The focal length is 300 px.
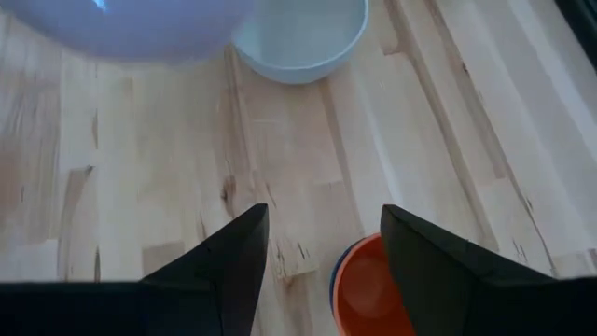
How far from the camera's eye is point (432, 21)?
0.38 metres

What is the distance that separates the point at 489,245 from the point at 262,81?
0.992 feet

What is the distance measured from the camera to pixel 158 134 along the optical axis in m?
0.35

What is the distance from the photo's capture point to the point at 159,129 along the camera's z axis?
35.0cm

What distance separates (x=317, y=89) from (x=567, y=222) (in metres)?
0.29

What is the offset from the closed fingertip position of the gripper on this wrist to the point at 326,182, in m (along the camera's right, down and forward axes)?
(0.021, -0.004, 0.215)

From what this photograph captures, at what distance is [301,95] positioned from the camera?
35.6cm

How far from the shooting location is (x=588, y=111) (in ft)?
1.10

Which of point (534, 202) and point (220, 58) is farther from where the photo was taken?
point (220, 58)

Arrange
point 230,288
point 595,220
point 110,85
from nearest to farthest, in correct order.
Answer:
point 230,288, point 595,220, point 110,85

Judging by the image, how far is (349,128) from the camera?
341 millimetres

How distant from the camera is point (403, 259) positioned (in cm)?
8.9

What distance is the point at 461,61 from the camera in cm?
36.1

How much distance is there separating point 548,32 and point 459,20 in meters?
0.11

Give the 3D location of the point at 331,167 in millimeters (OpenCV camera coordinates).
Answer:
(37, -2, 329)

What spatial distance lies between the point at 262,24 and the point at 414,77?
0.652 feet

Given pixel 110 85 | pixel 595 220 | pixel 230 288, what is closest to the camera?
pixel 230 288

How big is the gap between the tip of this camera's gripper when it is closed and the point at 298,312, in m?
0.21

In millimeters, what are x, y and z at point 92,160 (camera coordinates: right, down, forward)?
(-233, -10, 342)

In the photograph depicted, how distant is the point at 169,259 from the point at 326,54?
0.955 feet

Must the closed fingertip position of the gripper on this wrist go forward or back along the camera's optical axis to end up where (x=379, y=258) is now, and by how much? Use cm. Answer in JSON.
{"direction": "forward", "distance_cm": 16.3}

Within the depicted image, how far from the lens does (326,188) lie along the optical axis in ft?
1.06

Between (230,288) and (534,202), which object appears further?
(534,202)

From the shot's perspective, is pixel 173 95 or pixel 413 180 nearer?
pixel 413 180

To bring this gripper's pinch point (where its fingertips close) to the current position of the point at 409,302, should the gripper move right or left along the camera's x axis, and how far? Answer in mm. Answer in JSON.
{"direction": "right", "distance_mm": 22}

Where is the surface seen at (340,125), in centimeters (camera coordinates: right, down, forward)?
(4.9, -4.9, 34.3)

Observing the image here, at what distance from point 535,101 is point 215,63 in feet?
1.25
